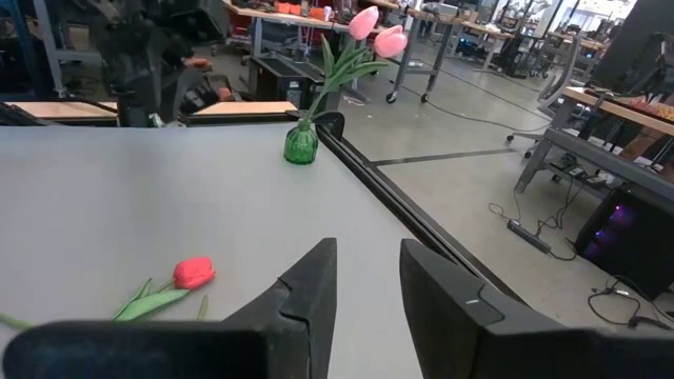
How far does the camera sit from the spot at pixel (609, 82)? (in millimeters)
2492 millimeters.

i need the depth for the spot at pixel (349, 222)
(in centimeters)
Somewhere near 55.0 centimeters.

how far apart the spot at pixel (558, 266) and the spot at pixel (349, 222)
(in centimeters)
~202.6 centimeters

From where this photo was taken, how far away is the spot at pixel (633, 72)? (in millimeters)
Roughly 2437 millimeters.

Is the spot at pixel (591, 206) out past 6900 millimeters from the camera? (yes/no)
no

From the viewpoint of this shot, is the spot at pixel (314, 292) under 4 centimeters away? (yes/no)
no

